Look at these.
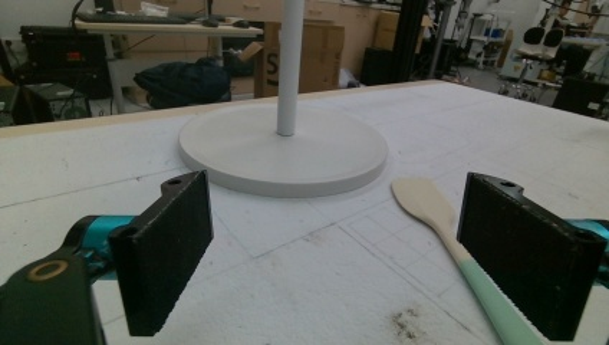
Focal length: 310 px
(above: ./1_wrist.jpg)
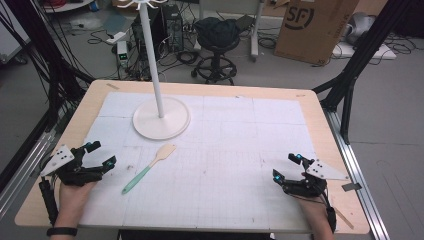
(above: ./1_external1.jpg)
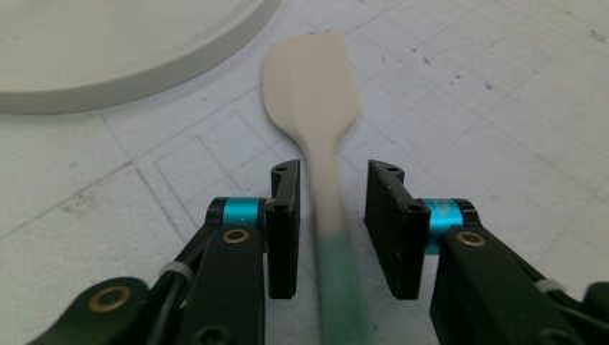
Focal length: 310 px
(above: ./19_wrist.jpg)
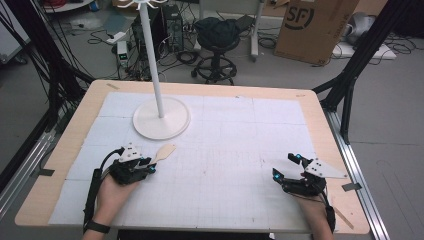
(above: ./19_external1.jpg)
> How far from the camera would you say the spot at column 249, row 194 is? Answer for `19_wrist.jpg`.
Approx. 4.6 in
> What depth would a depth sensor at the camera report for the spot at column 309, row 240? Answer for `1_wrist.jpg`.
Approx. 7.8 in
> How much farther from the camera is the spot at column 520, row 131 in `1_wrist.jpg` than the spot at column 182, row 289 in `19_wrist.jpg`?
14.9 in
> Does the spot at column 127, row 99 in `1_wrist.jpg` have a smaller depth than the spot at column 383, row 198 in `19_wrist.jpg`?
No
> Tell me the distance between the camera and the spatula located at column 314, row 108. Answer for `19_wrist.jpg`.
Approx. 5.4 in
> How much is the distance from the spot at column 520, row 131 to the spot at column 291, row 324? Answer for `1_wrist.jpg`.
Approx. 17.7 in
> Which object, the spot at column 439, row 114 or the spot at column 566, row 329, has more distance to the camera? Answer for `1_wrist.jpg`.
The spot at column 439, row 114
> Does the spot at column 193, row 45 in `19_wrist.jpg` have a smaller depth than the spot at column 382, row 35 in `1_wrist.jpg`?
Yes
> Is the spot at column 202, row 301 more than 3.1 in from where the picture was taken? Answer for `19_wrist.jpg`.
No
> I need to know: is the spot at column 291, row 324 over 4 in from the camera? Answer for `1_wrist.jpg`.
Yes
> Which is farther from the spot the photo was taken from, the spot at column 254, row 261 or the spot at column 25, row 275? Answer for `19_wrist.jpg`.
The spot at column 25, row 275
